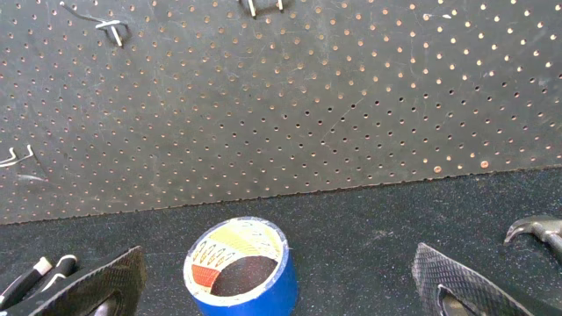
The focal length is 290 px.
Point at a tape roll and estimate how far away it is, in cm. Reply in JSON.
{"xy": [239, 270], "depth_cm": 28.4}
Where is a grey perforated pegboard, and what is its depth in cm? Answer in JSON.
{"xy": [332, 95], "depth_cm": 31.3}
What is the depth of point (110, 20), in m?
0.31
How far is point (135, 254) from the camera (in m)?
0.09
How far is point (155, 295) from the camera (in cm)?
27.8
